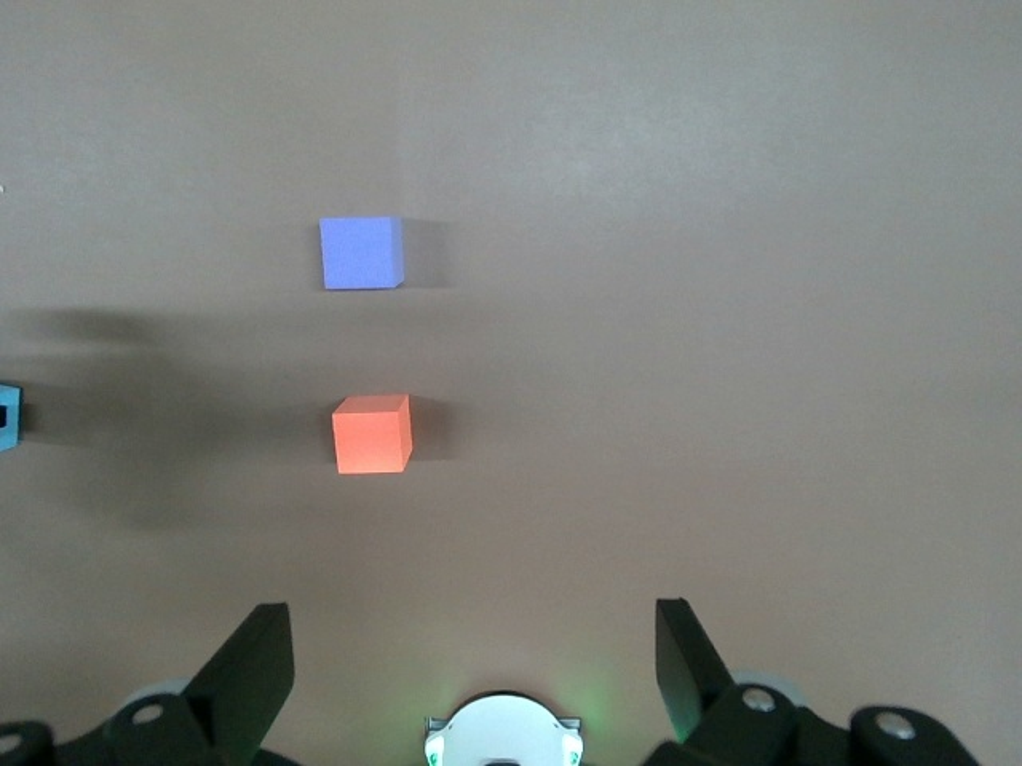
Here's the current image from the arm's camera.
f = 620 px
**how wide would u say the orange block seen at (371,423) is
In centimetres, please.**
7.1 centimetres.

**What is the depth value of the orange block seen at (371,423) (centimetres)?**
56.9 centimetres.

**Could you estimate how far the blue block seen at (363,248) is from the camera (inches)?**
20.6 inches.

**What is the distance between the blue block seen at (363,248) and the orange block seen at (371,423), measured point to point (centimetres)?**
15.8 centimetres.

